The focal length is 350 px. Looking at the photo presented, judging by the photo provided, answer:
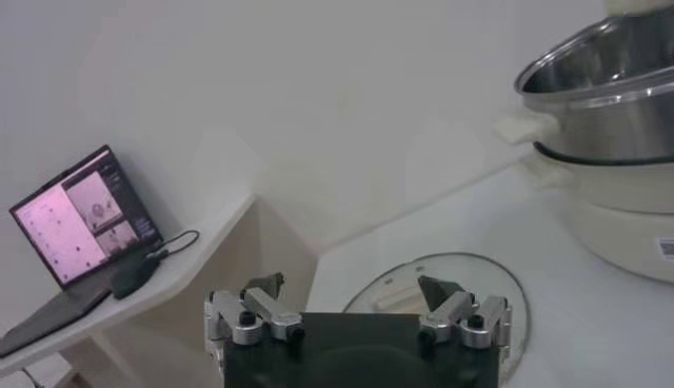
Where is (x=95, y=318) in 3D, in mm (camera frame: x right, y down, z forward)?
(-383, 194, 539)

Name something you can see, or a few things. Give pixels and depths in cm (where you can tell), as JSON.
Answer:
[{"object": "glass lid", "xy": [463, 285]}, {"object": "open laptop", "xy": [79, 227], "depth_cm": 83.5}]

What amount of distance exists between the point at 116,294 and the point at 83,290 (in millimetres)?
275

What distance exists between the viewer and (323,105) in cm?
70.5

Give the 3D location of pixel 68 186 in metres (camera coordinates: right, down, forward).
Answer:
(-0.634, -0.022, 0.806)

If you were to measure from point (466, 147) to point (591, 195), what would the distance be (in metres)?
0.378

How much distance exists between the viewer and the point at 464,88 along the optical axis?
666 millimetres

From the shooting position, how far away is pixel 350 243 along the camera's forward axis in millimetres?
792

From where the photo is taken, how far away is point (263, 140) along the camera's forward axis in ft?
2.447

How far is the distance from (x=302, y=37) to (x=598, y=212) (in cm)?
55.6

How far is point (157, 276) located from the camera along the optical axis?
567 mm

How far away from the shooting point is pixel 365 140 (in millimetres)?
724

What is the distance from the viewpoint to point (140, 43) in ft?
2.275

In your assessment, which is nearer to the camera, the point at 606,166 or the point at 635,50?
the point at 606,166

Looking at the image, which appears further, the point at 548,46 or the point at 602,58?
the point at 548,46

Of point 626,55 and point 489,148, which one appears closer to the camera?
point 626,55

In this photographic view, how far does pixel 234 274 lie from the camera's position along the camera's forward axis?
2.897 ft

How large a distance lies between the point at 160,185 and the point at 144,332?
476mm
